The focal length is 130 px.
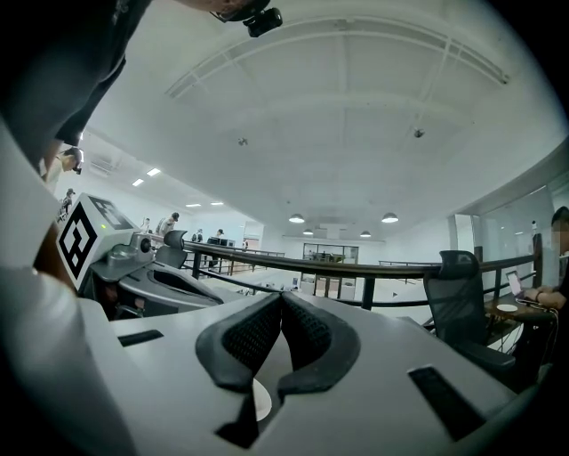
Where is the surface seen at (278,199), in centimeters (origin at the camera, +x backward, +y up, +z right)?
(-535.7, 104.4, -20.8)

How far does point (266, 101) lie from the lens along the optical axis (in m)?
1.90

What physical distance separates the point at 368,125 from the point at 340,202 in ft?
10.46

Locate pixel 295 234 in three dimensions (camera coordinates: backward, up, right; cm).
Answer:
(-670.8, -49.7, 59.3)

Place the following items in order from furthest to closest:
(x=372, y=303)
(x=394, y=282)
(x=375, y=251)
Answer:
(x=375, y=251) → (x=394, y=282) → (x=372, y=303)

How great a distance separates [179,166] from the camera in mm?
2412

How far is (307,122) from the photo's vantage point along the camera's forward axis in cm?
227.0

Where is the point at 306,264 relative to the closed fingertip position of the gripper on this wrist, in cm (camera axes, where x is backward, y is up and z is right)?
(-69.1, -19.4, 14.5)

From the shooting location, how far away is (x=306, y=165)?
135.85 inches

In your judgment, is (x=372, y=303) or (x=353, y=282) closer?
(x=372, y=303)

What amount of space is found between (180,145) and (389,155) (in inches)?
193.55

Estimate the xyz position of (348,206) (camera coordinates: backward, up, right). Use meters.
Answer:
(-5.143, 0.763, 2.666)

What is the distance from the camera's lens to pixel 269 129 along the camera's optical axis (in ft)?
8.24

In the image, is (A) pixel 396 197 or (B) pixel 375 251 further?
(B) pixel 375 251

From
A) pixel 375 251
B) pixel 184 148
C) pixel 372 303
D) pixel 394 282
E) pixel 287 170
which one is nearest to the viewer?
pixel 372 303

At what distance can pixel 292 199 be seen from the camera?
5231 mm

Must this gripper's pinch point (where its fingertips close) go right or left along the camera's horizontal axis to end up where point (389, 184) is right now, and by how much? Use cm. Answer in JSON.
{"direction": "right", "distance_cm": 333.6}

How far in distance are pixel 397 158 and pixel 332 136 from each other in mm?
1798

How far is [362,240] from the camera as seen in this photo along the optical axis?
6.00m

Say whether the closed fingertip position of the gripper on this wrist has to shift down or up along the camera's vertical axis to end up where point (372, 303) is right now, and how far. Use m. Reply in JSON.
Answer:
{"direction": "down", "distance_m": 0.412}

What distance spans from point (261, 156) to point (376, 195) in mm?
4017

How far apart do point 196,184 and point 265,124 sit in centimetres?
212.5

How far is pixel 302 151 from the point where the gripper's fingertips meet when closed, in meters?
3.48

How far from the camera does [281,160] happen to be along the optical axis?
11.081ft

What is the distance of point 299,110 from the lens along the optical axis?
204.9cm

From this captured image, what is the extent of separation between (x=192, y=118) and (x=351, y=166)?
3995mm

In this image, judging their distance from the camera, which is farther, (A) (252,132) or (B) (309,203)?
(B) (309,203)
